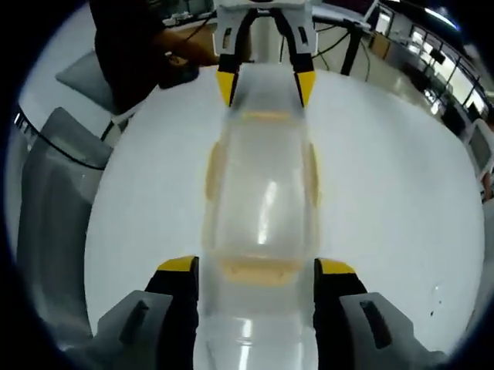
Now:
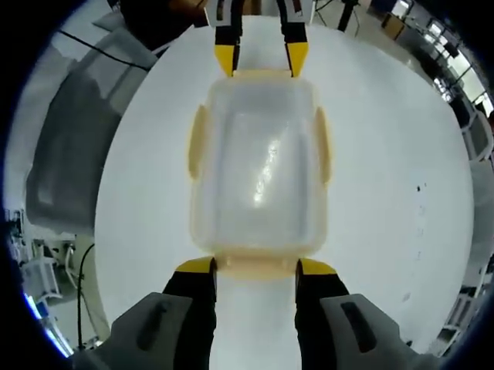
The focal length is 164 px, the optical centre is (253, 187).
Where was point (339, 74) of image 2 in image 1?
[371, 194]
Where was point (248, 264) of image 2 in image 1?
moved
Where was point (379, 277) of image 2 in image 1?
out of view
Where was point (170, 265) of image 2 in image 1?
out of view
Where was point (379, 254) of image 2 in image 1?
out of view
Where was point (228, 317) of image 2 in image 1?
out of view
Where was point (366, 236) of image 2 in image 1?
out of view
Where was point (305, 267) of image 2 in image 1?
on the gripper
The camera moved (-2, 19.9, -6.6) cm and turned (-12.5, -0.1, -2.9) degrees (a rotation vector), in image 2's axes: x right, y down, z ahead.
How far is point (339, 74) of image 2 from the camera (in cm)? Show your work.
Match in image 1: (371, 194)
Lens distortion: too large to triangulate
Estimated depth ≈ 22.7 cm
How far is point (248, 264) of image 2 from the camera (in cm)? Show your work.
Match in image 1: it moved, so can't triangulate
Estimated depth ≈ 11.4 cm
